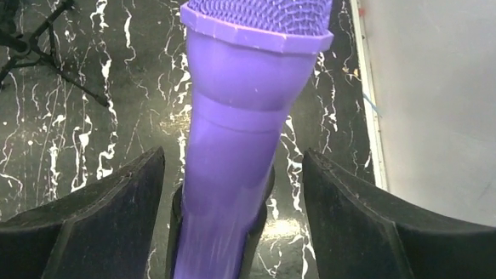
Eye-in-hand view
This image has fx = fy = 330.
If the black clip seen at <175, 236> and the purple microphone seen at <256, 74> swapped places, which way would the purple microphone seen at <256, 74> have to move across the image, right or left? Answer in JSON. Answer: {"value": "left"}
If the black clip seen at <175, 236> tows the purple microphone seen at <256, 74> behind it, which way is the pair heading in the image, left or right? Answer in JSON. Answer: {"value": "left"}
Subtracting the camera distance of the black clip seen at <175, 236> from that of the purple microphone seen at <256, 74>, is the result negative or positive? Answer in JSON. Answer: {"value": "negative"}
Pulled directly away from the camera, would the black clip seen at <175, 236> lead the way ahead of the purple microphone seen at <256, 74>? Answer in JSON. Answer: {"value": "yes"}
